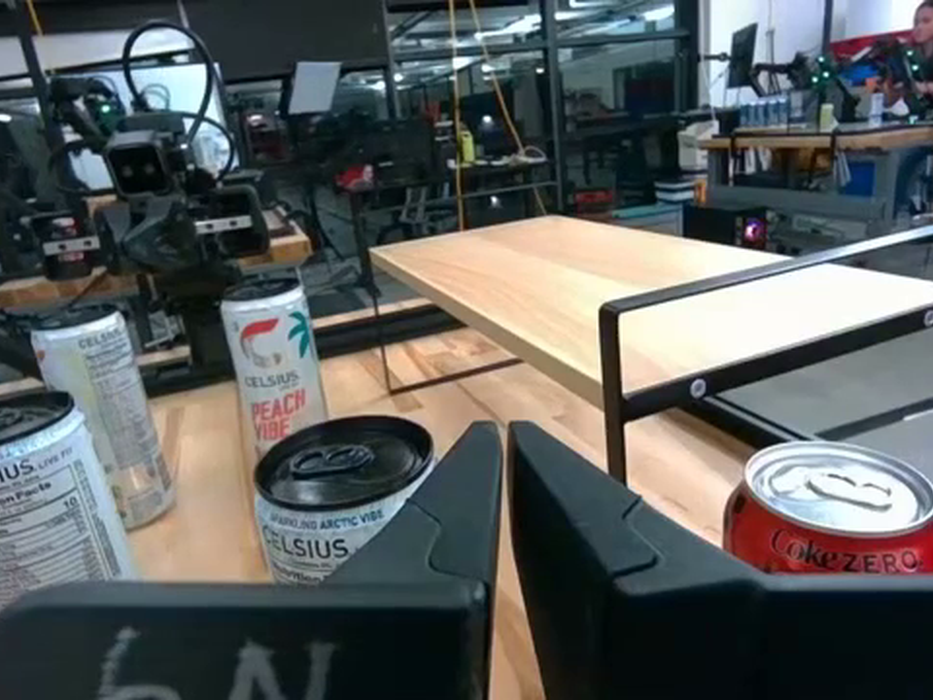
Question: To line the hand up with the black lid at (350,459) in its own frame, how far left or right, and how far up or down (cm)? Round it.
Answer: To center the black lid at (350,459) on the tool axis, the gripper moves 4 cm left and 5 cm down.

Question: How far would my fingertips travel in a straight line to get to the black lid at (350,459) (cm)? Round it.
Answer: The black lid at (350,459) is 10 cm away.

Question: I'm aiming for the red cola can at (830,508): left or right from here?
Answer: Right, I think.

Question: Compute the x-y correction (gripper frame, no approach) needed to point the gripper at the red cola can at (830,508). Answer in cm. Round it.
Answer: It's 11 cm right and 6 cm down in the gripper's frame.

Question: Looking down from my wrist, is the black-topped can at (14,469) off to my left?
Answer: yes

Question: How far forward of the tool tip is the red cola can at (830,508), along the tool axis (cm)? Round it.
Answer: 7 cm along the approach axis.

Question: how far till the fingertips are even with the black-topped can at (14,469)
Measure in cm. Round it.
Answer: About 11 cm.

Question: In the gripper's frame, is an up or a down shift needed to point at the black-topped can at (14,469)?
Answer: The gripper should go down.

